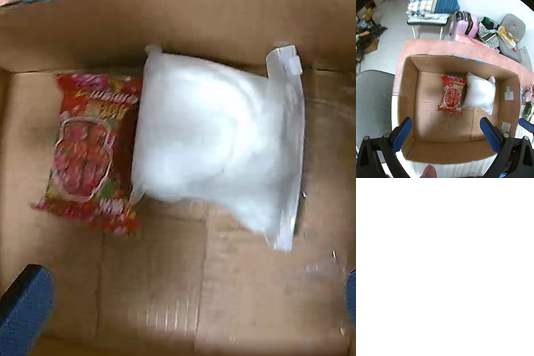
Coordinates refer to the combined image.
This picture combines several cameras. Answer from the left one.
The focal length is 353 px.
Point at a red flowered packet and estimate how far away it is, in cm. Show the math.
Position in the image: (94, 151)
Edges: (85, 221), (99, 73)
Apparent size = √((99 − 85)² + (221 − 73)²) = 149 px
True size ≈ 11.1 cm
Depth = focal length × true size / apparent size = 353 × 11.1 / 149 = 26.3 cm
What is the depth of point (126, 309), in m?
0.27
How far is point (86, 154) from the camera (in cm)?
24.1
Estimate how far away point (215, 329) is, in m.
0.25
